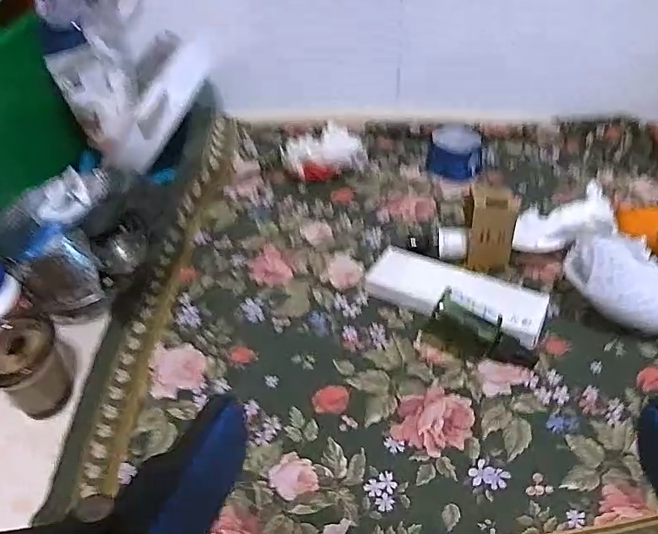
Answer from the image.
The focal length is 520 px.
Query: distance from the crumpled wrapper near (322, 150) to the blue cup near (454, 150)?
[A] 15.4 centimeters
[B] 10.0 centimeters
Result: [A] 15.4 centimeters
Query: How far off is the blue cup near (454, 150) from whoever took this picture?
[A] 58.7 centimeters
[B] 33.8 centimeters
Result: [A] 58.7 centimeters
Query: Based on this photo, what's the distance between the small brown carton near (493, 220) and the flat white box near (430, 282)?
[A] 5.6 centimeters
[B] 7.8 centimeters
Result: [B] 7.8 centimeters
Query: distance camera the flat white box near (430, 282)
[A] 31.6 centimeters
[B] 44.7 centimeters
Result: [B] 44.7 centimeters
Query: Checking: how far is the crumpled wrapper near (322, 150) from my camera right now?
[A] 58.8 centimeters
[B] 119.9 centimeters
Result: [A] 58.8 centimeters
Query: From this vantage point, how far off is the floral cloth near (439, 425)?
[A] 35.8 centimeters
[B] 20.5 centimeters
[C] 11.7 centimeters
Result: [A] 35.8 centimeters
Query: I need to know: is the small brown carton near (493, 220) over 86 centimeters from the camera?
[A] Yes
[B] No
Result: [B] No
